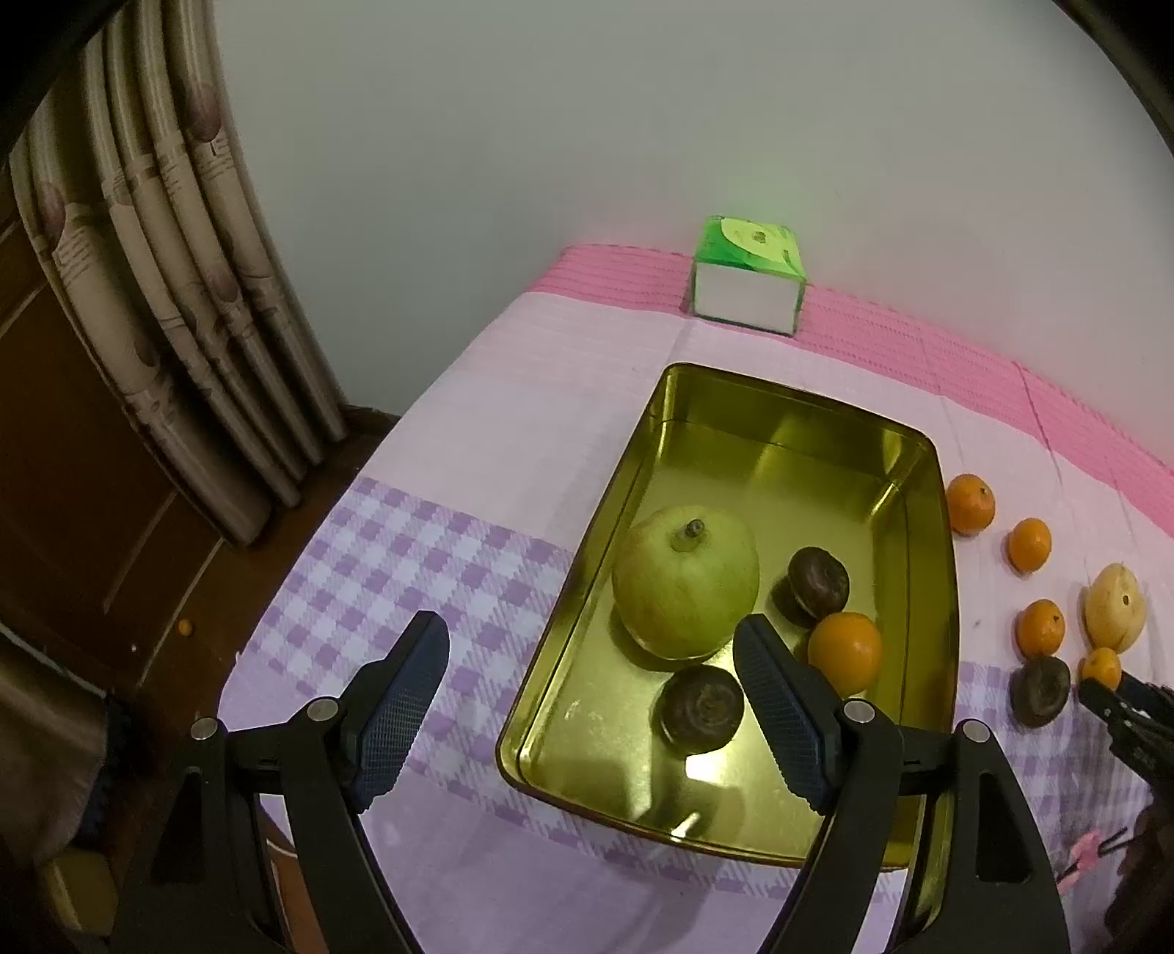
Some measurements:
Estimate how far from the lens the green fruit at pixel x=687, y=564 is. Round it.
16 cm.
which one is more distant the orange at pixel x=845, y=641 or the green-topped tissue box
The green-topped tissue box.
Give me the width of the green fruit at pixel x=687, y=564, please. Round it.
6 cm.
